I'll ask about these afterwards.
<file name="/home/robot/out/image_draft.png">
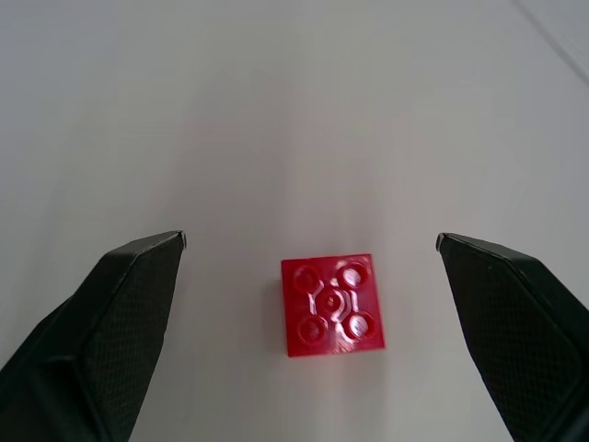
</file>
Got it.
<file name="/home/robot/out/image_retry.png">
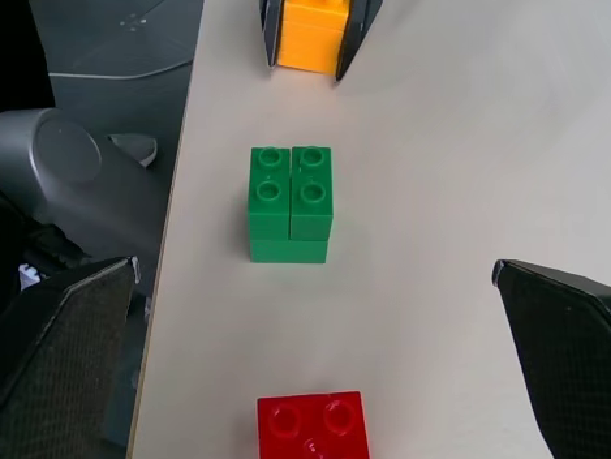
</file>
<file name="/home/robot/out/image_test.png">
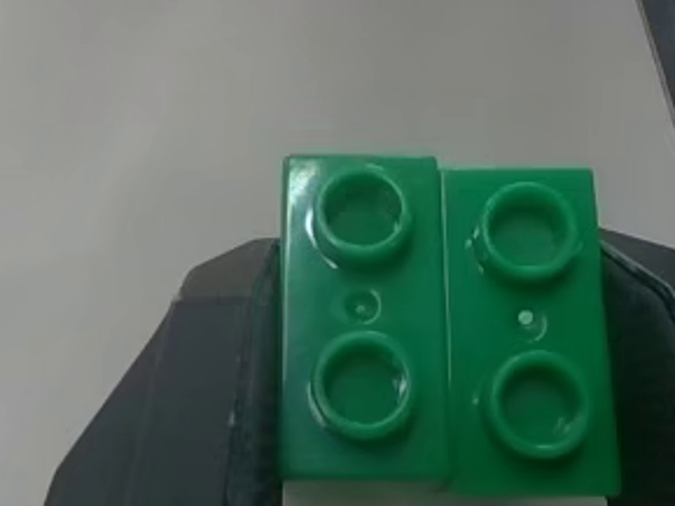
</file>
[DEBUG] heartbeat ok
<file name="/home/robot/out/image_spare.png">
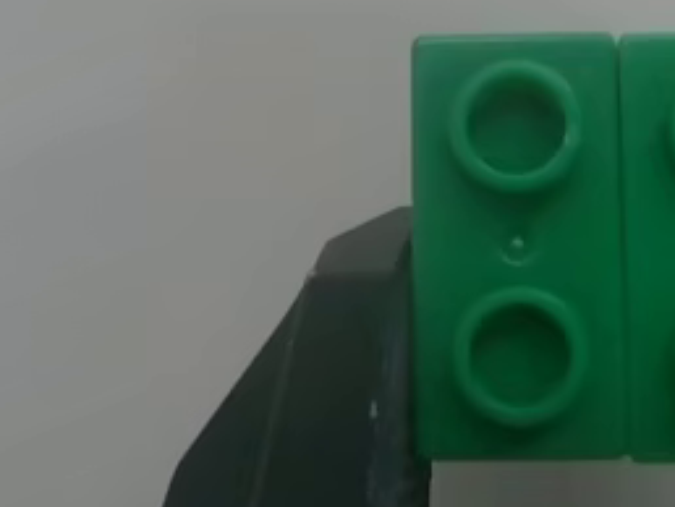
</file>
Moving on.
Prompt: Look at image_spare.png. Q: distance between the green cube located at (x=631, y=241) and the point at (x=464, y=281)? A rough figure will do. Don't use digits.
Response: thirteen millimetres

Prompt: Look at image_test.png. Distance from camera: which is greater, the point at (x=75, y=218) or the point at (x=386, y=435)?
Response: the point at (x=75, y=218)

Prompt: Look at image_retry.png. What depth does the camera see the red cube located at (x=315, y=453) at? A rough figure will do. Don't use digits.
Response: one hundred fifty-one millimetres

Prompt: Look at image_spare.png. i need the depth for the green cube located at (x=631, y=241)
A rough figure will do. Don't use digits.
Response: seventy-six millimetres

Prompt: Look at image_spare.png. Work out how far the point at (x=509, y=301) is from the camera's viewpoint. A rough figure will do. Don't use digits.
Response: seventy-six millimetres

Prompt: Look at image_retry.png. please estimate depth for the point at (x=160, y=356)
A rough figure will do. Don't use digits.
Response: two hundred eight millimetres

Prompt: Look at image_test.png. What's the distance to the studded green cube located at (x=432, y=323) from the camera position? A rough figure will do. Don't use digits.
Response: eighty-seven millimetres

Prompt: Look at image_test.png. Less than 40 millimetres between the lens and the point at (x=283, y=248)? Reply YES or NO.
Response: NO

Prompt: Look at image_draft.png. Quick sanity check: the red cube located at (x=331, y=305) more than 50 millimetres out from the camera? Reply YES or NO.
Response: YES

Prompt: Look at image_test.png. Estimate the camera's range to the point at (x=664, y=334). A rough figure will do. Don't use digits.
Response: seventy-seven millimetres

